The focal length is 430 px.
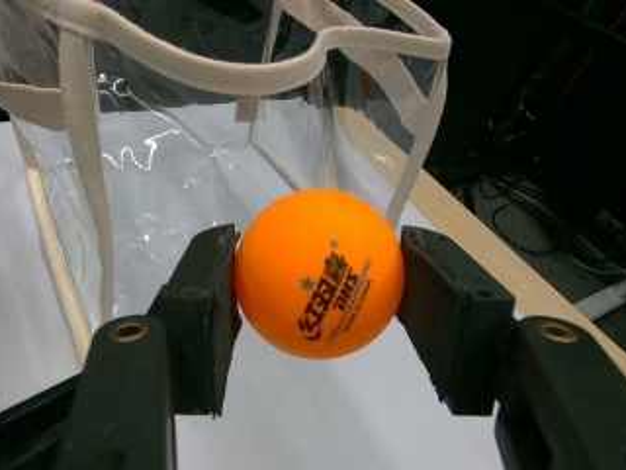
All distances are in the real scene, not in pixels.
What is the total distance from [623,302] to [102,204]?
5.593 feet

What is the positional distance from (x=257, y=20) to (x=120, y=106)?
0.497 ft

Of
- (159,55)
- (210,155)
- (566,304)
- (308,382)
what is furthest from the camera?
(566,304)

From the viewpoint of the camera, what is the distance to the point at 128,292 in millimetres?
298

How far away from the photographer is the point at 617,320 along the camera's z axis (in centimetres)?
142.6

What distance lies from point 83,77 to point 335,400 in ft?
0.796

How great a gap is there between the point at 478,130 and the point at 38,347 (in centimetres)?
157.3

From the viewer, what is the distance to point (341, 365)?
30.9 cm

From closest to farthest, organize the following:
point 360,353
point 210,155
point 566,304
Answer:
point 360,353 → point 210,155 → point 566,304

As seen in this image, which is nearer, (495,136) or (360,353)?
(360,353)

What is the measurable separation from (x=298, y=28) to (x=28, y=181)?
265 mm

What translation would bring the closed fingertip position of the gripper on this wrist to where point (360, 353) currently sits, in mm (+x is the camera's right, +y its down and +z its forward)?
(34, 82, 207)

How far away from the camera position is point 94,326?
273 mm

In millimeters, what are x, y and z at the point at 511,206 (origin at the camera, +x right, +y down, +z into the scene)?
(776, -111, 1725)

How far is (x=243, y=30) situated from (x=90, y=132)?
28.8cm

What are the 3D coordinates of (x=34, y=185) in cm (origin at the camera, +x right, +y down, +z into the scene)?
(-23.3, -4.2, 33.7)

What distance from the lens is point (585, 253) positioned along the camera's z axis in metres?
1.620

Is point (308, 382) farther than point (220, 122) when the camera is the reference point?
No

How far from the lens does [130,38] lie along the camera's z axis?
5.01 inches

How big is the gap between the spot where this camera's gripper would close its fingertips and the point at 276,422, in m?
0.192

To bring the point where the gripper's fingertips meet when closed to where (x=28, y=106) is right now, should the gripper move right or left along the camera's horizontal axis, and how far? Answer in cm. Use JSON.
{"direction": "left", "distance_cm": 11.6}

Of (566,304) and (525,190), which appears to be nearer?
(566,304)

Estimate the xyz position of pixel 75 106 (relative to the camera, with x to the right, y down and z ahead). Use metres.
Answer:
(-0.083, -0.045, 0.141)

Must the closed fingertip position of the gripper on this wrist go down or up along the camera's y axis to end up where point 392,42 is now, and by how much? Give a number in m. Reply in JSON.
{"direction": "up", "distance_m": 0.107}

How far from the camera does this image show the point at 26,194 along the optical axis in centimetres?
33.3

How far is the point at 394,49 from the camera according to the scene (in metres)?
0.227

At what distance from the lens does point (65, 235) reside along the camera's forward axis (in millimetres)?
311
